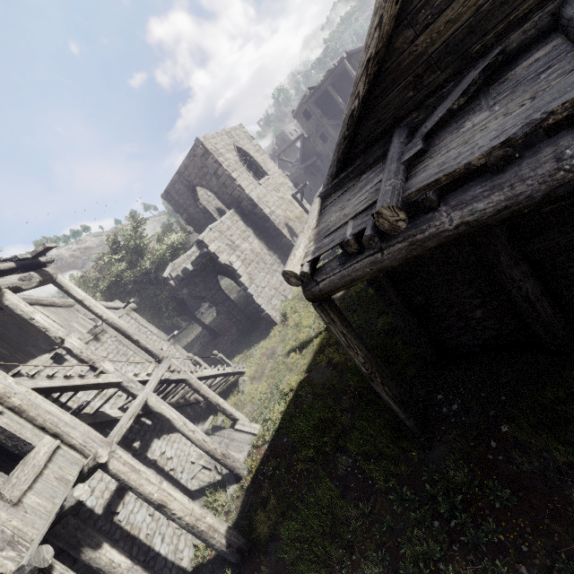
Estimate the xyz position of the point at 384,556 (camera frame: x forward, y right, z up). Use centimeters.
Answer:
(521, 177, -489)

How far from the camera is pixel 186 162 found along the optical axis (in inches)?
760

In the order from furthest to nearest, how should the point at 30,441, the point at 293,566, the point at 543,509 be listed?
the point at 293,566 → the point at 30,441 → the point at 543,509

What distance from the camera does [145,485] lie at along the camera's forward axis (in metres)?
6.80

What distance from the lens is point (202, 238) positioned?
16391mm

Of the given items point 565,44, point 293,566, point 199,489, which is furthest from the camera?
point 199,489

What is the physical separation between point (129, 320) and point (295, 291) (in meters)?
9.95

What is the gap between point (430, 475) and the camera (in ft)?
18.7

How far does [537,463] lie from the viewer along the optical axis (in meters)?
4.72

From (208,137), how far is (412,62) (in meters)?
17.3

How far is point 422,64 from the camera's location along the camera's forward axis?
431 centimetres

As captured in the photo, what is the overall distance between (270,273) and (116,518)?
13.9 m

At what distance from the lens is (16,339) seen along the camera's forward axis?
376 inches

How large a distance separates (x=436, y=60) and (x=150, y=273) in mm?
19447

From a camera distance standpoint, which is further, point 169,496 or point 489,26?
point 169,496

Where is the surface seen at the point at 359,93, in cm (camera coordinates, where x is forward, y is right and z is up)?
(479, 120, 323)

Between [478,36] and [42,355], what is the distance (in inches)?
539

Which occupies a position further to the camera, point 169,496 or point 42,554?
point 169,496

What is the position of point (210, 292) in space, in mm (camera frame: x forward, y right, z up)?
(19125, -5110, -388)

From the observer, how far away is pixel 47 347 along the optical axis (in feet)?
33.6

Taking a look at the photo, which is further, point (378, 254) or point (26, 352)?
point (26, 352)

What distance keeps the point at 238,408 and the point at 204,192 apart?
59.9 feet

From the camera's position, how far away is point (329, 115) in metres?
30.6
